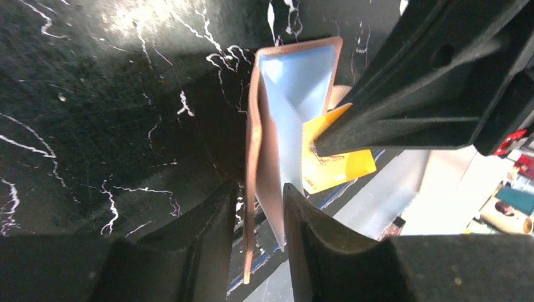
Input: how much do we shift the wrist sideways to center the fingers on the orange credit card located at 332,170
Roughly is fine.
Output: 52 mm right
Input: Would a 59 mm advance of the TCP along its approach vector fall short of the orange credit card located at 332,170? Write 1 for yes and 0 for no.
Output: 0
